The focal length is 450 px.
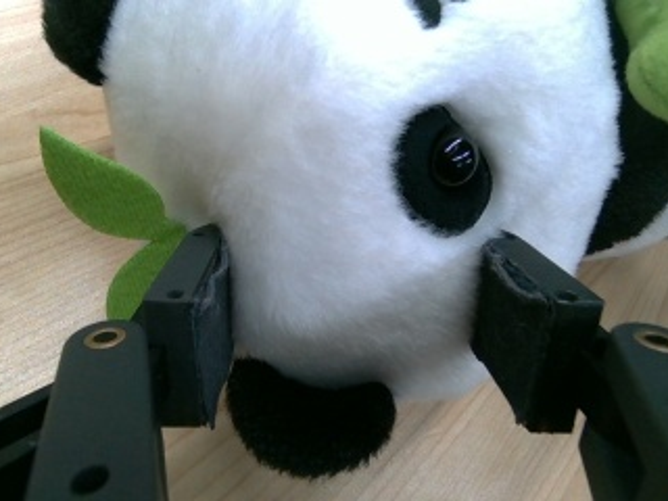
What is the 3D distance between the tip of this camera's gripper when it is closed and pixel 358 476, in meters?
0.068

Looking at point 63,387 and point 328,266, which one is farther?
point 328,266

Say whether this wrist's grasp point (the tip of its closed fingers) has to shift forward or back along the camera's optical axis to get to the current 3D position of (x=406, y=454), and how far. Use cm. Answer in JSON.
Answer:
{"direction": "forward", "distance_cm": 3.5}

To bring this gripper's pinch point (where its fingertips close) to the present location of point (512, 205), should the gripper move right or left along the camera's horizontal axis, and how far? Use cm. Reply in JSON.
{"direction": "right", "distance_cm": 3.1}

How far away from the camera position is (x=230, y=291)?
8.7 centimetres

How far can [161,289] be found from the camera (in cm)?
6.8

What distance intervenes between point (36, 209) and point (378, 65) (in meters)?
0.118

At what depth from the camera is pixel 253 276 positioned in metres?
0.083

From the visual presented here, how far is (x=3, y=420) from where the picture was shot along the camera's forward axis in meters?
0.058

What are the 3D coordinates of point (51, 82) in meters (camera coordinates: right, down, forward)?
(-0.101, -0.060, 0.154)

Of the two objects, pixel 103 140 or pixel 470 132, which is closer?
pixel 470 132

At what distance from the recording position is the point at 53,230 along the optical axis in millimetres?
134

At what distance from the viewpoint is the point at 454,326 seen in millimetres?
89

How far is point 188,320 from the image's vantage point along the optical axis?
0.213 ft

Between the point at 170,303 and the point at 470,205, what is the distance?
5.4 cm

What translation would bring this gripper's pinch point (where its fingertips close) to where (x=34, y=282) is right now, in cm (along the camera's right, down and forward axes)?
(-8.9, 0.2, 1.2)

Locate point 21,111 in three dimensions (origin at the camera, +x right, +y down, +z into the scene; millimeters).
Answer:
(-106, -47, 146)

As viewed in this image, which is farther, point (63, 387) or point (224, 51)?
point (224, 51)

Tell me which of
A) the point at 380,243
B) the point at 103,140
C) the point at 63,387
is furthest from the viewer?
the point at 103,140

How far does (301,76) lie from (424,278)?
0.133 feet

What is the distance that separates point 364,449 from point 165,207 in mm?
67

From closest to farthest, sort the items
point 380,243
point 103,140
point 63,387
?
point 63,387 < point 380,243 < point 103,140

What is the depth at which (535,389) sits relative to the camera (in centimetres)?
6.8

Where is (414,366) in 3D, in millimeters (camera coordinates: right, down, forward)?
(16, 23, 92)

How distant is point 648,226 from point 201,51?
0.123m

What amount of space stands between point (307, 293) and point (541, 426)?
42mm

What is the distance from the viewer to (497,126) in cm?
8.4
